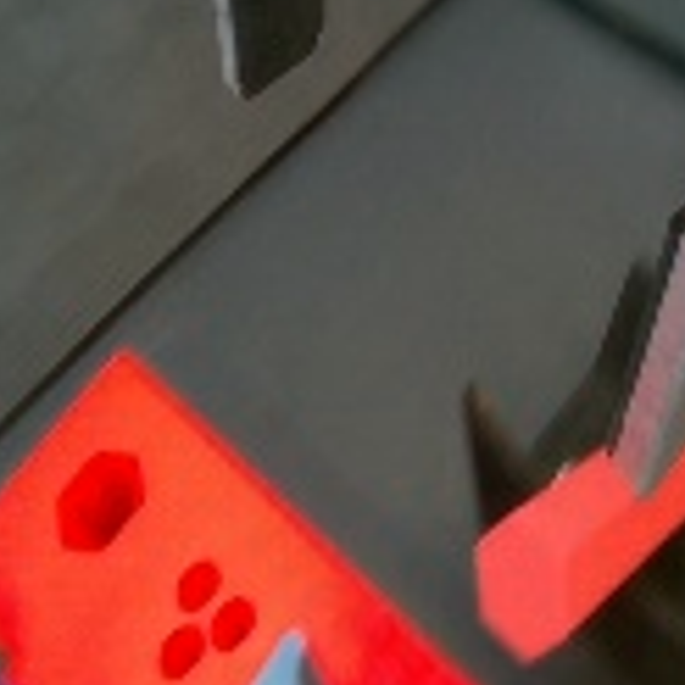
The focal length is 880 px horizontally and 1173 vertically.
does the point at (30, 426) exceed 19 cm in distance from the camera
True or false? True.
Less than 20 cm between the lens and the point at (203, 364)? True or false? False.
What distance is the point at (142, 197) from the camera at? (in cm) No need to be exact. Around 47 cm.
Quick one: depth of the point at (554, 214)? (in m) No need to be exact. Around 0.44 m.
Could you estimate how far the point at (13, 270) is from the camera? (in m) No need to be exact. Around 0.45 m.
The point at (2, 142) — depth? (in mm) Around 450 mm.
